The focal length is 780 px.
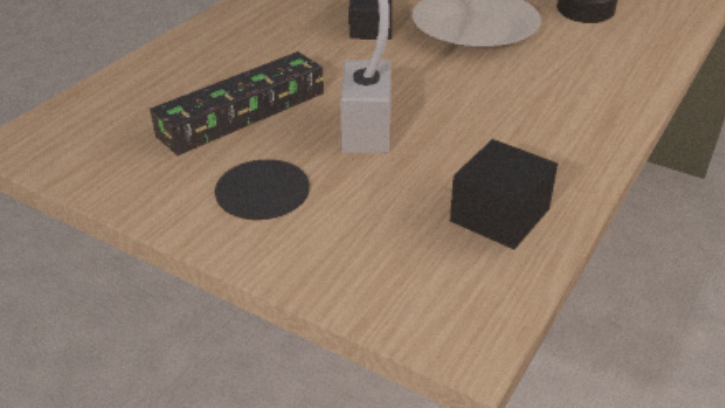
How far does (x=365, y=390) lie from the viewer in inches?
55.51

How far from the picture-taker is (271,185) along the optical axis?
31.50 inches

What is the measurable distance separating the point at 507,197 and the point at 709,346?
38.95 inches

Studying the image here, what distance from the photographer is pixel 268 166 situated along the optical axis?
0.83 meters

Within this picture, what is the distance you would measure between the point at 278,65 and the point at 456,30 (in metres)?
0.28

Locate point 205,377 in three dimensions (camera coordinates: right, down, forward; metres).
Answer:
(-0.289, 0.320, 1.438)

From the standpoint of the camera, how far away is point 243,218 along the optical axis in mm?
766

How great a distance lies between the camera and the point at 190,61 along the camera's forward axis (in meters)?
1.01

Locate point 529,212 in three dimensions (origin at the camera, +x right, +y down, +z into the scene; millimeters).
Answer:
(154, 8, 719)

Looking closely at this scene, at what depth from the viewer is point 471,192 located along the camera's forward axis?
720 mm

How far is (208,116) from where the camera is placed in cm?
84.9

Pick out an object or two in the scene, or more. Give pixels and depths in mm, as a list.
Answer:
- box [502,192]: 701 mm
- coaster [261,189]: 796 mm
- plate [476,17]: 1095 mm

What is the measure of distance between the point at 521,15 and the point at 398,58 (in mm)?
197

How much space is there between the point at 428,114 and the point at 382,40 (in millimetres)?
148

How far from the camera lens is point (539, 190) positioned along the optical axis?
2.359 ft
